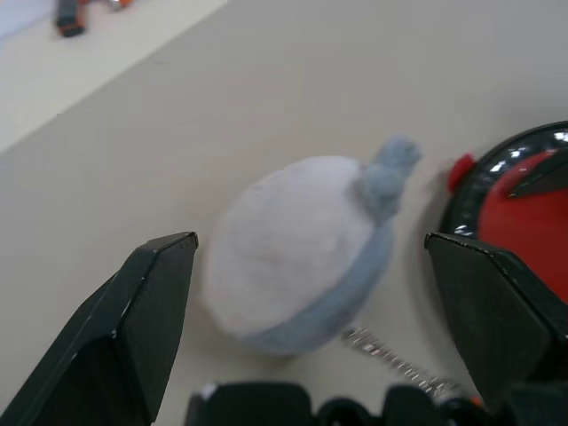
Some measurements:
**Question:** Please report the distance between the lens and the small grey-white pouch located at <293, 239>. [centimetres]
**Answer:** 12.5

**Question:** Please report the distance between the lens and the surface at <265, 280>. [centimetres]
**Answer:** 12.8

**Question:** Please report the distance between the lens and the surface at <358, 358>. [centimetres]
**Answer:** 16.4

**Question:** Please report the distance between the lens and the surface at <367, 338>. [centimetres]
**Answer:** 16.8

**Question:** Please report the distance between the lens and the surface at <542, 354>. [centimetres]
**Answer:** 6.0

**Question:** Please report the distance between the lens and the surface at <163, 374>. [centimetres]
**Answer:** 7.4

